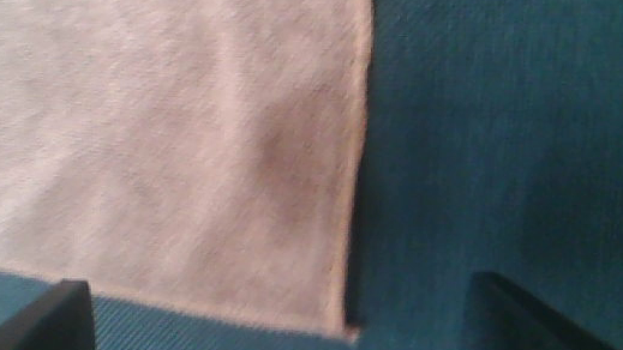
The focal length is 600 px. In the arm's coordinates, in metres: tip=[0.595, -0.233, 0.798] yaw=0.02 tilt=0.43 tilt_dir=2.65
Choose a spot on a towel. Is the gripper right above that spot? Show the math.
Towel: at (129, 103)
Where the gripper would land: (337, 252)
Error right in the picture ≈ -0.068 m
Error up in the picture ≈ 0.039 m
Picture right, in the arm's axes = (cos(yaw), sin(yaw)) = (cos(0.02), sin(0.02)) = (1.000, 0.020)
Picture up, in the arm's axes = (-sin(yaw), cos(yaw)) = (-0.020, 1.000)
Move = error right × picture right + error up × picture up = -0.068 × (1.000, 0.020) + 0.039 × (-0.020, 1.000) = (-0.069, 0.038) m
Target = tip + move = (0.595, -0.233) + (-0.069, 0.038) = (0.526, -0.195) m
Distance to move = √((-0.069)² + 0.038²) = 0.079 m
Lined up (within 0.02 m)? 0.079 ≥ 0.02, so no
